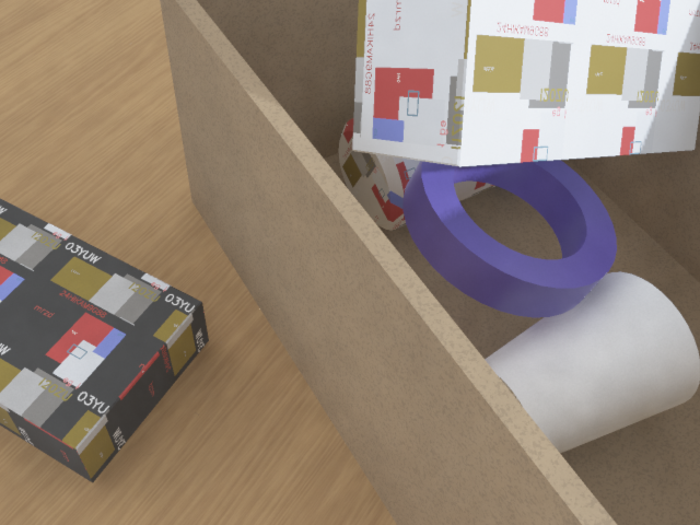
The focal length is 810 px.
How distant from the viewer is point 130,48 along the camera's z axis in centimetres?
64.9

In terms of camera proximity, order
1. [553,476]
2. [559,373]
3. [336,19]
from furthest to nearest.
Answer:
[336,19] > [559,373] > [553,476]

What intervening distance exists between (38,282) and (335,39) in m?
0.227

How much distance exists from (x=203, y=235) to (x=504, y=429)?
0.311m

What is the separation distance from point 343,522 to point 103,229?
0.818 feet

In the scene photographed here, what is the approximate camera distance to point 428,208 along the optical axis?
1.295 feet

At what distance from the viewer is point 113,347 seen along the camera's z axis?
0.426 meters

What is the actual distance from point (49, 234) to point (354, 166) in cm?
18.9

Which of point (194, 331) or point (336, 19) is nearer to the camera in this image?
point (194, 331)

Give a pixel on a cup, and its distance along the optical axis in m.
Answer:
[602, 362], 0.395 m

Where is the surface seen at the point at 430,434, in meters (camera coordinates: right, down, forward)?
(0.032, 0.069, 0.325)

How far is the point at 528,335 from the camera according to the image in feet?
1.359

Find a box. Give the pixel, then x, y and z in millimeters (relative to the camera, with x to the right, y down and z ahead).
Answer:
(33,327), at (-169, 35, 432)

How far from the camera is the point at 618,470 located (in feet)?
1.429

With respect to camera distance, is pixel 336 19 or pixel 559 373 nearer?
pixel 559 373

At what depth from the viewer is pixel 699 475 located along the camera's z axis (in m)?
0.436

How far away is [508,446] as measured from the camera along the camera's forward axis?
26.7 cm

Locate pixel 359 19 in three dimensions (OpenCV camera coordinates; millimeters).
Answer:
(4, -108, 361)

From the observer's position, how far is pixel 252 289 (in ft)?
1.620
